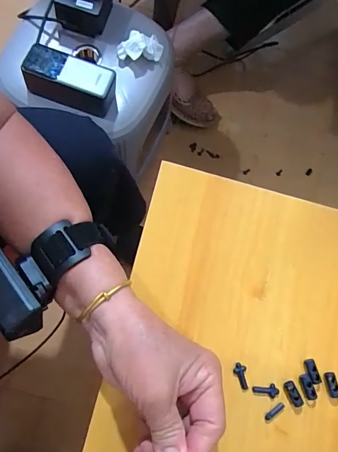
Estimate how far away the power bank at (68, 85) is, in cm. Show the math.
Opposite edges: (21, 64), (114, 98)
Physical span ≈ 14.7 cm
Span in the image = √((114 - 21)² + (98 - 64)²) = 99 px
Focal length ≈ 350 px
Depth = focal length × physical span / span in the image = 350 × 14.7 / 99 = 52.0 cm
